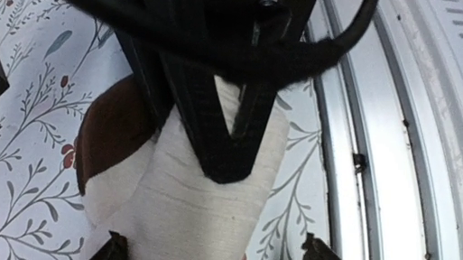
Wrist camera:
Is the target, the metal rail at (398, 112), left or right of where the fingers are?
right

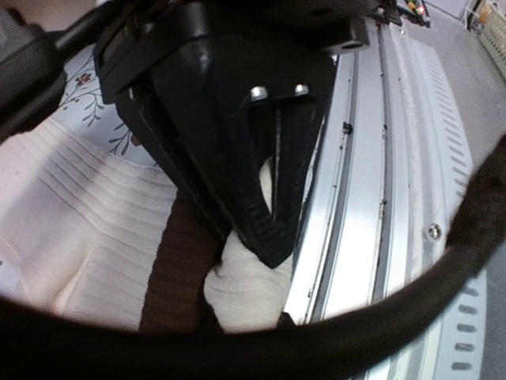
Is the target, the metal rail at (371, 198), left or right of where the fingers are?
right

